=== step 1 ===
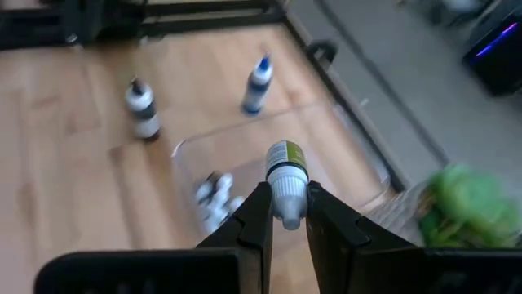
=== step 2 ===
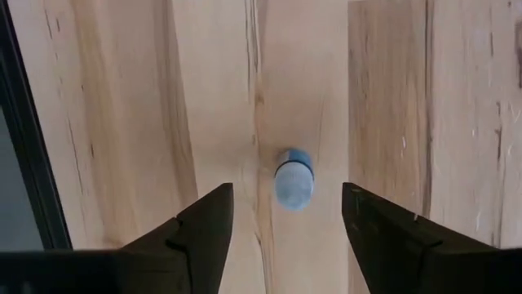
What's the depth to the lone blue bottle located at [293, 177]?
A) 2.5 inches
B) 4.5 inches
B) 4.5 inches
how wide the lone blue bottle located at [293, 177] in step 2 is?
0.7 inches
